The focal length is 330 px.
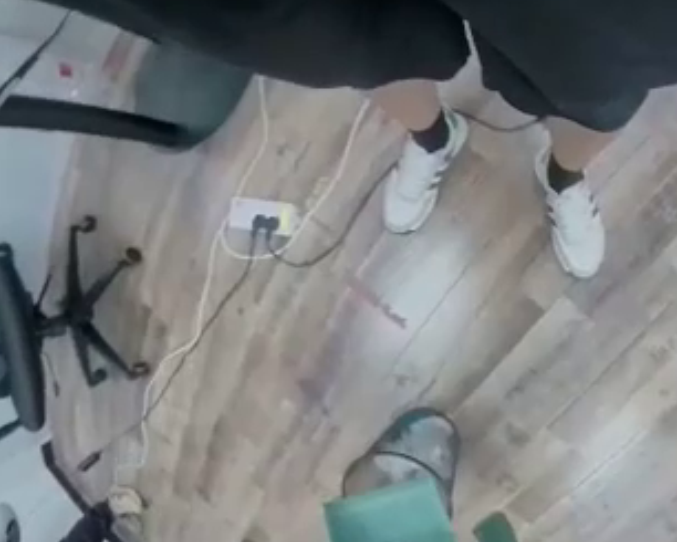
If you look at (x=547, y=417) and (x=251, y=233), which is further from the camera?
(x=251, y=233)

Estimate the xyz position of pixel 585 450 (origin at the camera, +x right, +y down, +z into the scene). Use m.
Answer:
(0.588, 0.418, 0.579)

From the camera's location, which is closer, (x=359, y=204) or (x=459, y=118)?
(x=459, y=118)

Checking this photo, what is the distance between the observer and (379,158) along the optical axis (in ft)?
2.753

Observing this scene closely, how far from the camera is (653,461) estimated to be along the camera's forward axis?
0.483 meters

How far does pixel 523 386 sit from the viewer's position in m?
0.665

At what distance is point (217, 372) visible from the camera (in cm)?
110.0

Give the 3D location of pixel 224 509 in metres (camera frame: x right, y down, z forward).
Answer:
(-0.539, 0.900, 1.192)

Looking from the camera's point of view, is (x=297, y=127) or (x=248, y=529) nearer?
(x=297, y=127)

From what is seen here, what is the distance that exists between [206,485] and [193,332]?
2.065 ft

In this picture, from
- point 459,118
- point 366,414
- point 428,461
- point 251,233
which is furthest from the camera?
point 251,233

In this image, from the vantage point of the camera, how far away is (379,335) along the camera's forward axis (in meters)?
0.836

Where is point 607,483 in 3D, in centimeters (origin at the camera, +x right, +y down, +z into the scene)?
(66.4, 51.8, 53.9)

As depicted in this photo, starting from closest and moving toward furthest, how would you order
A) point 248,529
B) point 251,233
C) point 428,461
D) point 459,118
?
point 428,461, point 459,118, point 251,233, point 248,529

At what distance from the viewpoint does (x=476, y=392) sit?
718 millimetres

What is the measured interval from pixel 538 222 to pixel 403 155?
324 millimetres

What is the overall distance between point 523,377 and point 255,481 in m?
0.984

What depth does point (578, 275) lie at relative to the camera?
1.962 ft

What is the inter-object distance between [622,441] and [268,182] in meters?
1.152

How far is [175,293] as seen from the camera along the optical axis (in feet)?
3.838

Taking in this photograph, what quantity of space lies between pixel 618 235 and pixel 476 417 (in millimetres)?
555

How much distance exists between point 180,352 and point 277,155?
707 mm

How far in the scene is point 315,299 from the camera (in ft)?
3.006
